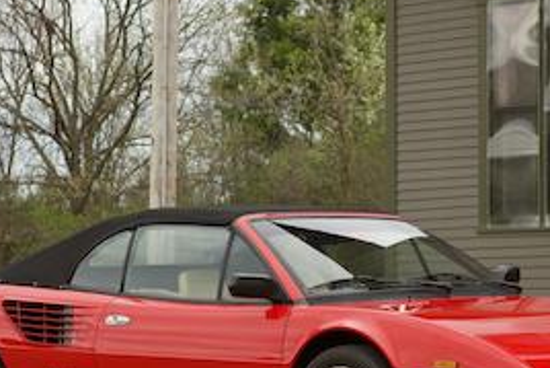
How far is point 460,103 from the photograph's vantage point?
20.6 m

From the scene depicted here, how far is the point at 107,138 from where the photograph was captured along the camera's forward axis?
45.3m

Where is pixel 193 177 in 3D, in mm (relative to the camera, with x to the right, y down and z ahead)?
(-1791, -136, 43779)

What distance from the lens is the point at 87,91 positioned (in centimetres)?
4555

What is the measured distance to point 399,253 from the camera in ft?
33.4

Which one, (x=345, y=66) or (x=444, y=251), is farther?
(x=345, y=66)

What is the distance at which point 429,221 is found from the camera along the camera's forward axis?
20.8 m

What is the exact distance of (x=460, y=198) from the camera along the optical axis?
20.5 metres

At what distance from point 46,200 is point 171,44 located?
26.4m

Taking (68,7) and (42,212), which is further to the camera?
(68,7)

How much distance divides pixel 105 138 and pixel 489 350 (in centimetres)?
3695

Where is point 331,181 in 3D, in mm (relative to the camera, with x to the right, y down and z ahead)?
(1261, -46, 44174)

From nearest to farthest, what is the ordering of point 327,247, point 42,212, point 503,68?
point 327,247
point 503,68
point 42,212

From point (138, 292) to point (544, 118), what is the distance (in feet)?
33.2

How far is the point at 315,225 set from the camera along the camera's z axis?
10316 mm

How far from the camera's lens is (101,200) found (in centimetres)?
4460

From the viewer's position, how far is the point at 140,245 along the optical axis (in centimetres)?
1059

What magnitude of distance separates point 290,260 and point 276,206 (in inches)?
35.6

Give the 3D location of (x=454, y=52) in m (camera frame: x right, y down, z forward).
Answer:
(1.88, -1.37, 20.64)

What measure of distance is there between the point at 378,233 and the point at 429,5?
10.7m

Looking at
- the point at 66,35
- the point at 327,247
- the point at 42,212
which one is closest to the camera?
the point at 327,247

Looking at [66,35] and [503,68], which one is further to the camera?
[66,35]

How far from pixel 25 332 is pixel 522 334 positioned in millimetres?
3010
